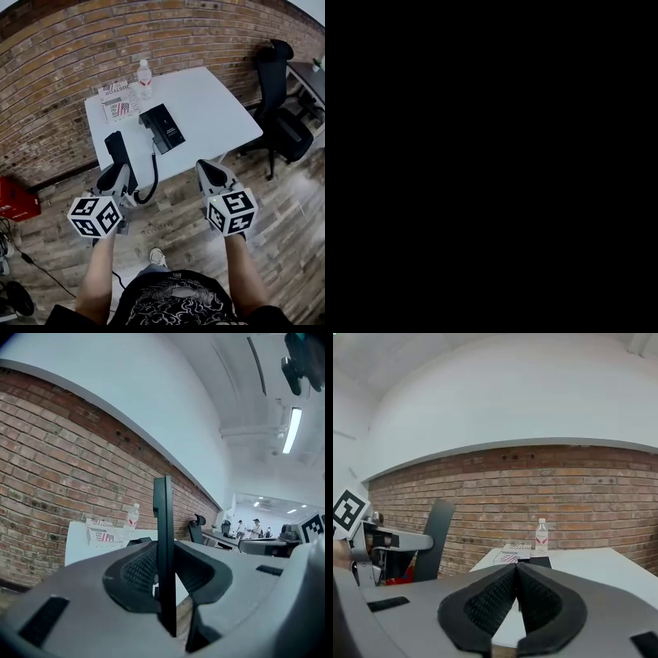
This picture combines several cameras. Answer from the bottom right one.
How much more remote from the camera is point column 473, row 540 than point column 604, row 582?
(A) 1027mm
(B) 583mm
B
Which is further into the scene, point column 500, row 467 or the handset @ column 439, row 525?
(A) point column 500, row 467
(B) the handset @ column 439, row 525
A
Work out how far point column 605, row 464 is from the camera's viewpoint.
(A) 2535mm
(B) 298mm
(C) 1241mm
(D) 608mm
D
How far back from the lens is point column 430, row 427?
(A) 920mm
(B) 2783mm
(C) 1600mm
A
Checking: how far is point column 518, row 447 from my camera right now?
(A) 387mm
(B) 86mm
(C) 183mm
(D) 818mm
D
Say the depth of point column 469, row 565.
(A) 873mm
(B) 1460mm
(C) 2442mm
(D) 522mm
A
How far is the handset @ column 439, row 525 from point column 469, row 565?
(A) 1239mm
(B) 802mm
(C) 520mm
B
